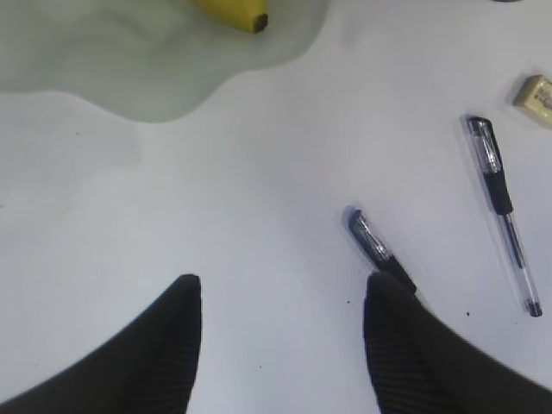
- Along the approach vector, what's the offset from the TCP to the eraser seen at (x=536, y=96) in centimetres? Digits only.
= 16.9
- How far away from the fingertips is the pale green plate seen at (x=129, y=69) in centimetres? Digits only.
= 17.0
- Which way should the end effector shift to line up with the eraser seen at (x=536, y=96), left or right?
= right
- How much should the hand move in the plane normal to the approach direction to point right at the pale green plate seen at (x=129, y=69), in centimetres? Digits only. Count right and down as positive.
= -8.3, -5.2
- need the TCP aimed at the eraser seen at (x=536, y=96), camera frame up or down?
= up
